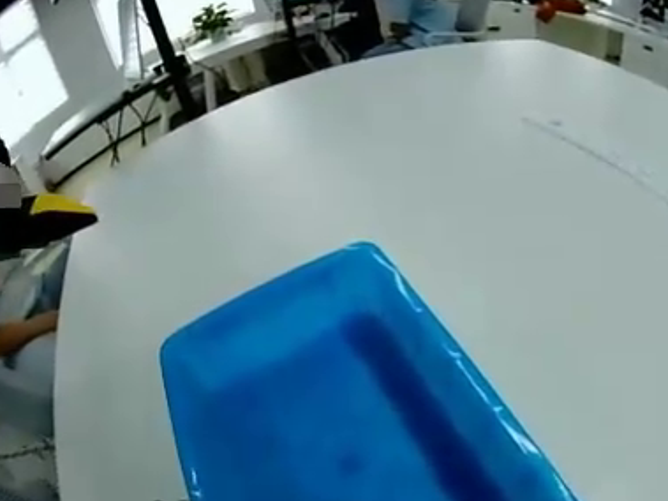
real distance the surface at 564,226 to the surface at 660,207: 12.6 cm
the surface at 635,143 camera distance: 34.0 cm
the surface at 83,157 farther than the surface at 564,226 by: 318.0 cm
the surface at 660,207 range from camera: 24.8 cm
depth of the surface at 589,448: 13.0 cm
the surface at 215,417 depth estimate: 17.3 cm
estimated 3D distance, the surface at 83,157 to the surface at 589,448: 458.9 cm
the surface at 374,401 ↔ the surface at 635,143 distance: 44.5 cm
